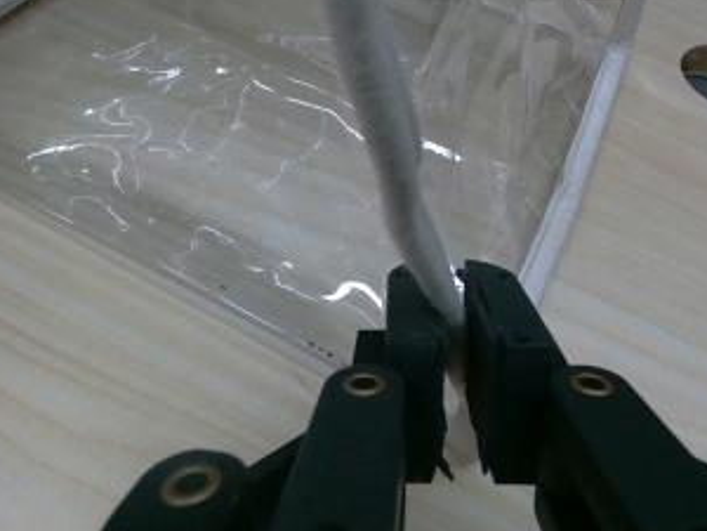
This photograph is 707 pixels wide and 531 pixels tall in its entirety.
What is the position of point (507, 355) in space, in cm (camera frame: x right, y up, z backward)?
(2.3, -1.3, -7.4)

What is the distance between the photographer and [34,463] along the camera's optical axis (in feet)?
0.45

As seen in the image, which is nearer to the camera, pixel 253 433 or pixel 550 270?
pixel 253 433

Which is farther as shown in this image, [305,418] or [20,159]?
[20,159]

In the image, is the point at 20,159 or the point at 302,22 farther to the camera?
the point at 302,22

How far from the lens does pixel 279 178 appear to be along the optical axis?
0.623 feet

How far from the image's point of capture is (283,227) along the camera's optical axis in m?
0.18

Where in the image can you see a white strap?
(380, 128)

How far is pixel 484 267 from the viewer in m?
0.10

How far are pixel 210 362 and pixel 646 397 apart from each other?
0.13 metres

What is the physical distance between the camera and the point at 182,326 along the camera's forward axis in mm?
158

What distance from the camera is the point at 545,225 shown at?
17.9 centimetres

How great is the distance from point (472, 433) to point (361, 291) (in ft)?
0.19

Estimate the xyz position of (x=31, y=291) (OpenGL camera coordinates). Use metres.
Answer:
(-0.098, -0.008, -0.165)

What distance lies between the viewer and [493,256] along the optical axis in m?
0.17

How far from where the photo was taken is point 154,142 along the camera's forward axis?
199 millimetres

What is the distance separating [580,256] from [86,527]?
16.5cm

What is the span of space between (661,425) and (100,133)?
20.6cm
